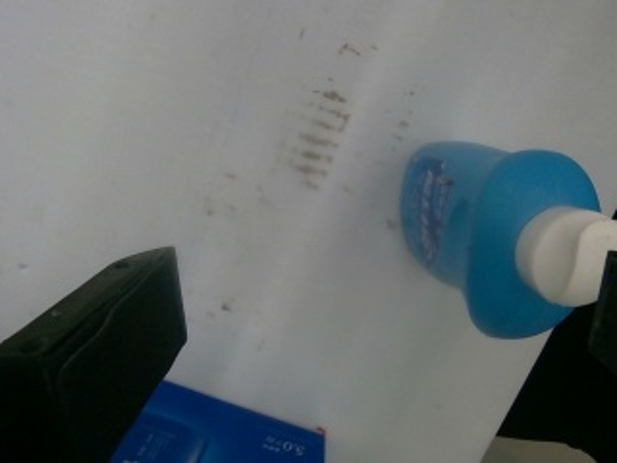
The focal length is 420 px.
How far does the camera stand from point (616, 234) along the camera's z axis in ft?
0.392

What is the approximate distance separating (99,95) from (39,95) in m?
0.041

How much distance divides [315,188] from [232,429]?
0.196 meters

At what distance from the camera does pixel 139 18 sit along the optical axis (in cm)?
29.7

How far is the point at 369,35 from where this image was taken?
293 mm

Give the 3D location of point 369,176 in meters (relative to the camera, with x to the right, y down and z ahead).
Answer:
(0.046, -0.041, 0.313)

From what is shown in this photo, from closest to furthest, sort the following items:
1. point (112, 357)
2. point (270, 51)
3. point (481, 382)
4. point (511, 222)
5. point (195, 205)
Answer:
point (112, 357) → point (511, 222) → point (270, 51) → point (195, 205) → point (481, 382)

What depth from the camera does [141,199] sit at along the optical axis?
32.3 centimetres

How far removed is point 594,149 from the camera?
11.90 inches

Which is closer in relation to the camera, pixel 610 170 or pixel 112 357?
pixel 112 357

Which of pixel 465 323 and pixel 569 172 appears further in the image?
pixel 465 323

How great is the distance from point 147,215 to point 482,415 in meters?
0.323

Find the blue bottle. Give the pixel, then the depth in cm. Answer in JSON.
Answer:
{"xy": [475, 226], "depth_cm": 16.0}

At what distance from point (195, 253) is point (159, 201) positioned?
0.047 m

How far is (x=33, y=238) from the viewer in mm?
332

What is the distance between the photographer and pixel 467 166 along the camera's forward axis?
18.9 centimetres

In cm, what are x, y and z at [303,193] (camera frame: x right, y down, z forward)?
(-0.3, -2.8, 31.7)

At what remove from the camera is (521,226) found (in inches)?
5.67
